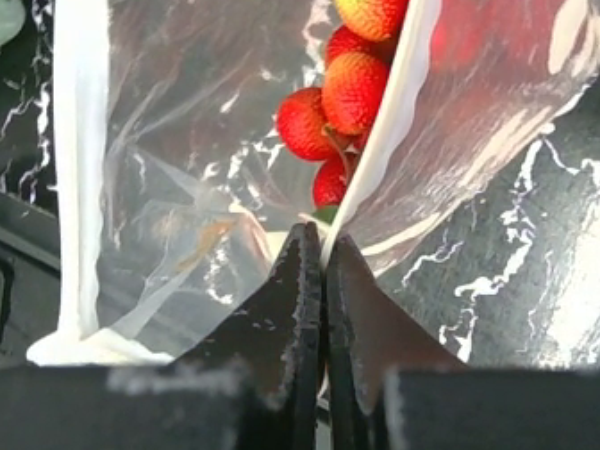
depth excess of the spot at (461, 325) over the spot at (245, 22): 5 inches
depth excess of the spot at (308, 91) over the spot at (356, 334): 6 inches
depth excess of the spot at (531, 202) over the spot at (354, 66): 5 inches
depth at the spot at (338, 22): 10 inches
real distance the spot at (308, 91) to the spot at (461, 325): 8 inches
